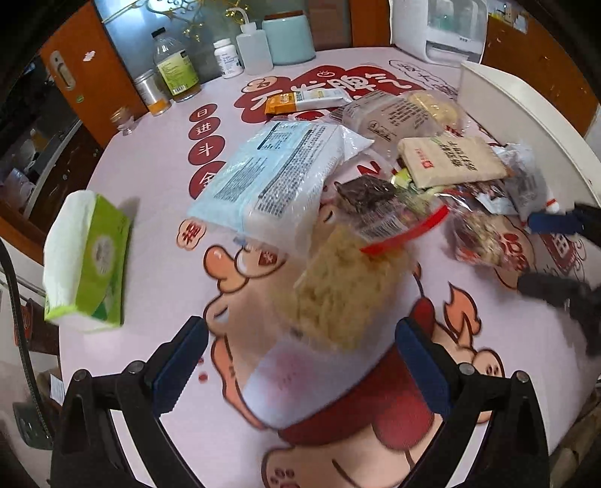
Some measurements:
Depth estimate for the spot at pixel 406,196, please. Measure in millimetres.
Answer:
170 mm
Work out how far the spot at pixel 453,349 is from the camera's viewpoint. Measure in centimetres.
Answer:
13.5 cm
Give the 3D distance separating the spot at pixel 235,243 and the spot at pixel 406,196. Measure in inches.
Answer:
5.9 in
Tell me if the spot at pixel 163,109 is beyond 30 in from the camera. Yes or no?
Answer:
No
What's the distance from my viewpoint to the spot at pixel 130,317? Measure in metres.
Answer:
0.181 m
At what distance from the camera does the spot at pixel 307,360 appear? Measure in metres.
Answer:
0.150 m
